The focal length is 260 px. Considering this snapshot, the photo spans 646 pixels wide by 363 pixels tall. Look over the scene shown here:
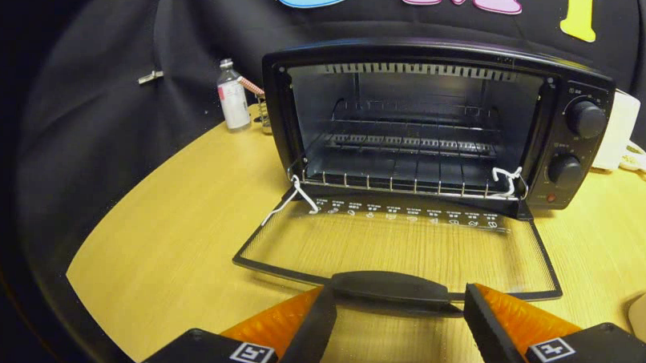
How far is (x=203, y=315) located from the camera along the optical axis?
0.188 meters

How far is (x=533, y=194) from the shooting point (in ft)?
0.652

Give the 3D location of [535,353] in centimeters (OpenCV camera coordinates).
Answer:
(6.2, 6.6, 4.5)

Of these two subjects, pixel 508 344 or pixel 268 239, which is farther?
pixel 268 239

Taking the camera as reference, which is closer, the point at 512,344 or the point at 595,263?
the point at 512,344

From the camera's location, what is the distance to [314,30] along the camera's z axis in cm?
64.5

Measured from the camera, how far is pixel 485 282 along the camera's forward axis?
16.6cm

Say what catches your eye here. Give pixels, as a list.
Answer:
- oven (429, 118)
- counter (155, 247)

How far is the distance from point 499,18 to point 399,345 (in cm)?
84.8

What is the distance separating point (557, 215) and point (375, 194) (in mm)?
215

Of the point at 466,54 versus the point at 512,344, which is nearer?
the point at 512,344

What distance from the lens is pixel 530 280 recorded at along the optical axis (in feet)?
0.497

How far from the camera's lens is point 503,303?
9.2 centimetres

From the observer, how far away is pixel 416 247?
0.720ft

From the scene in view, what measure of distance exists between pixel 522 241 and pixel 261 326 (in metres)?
0.236

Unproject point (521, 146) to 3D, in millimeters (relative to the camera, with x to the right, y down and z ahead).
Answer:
(180, -40, 191)

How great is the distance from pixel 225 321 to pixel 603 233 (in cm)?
39.7

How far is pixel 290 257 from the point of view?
0.237 m
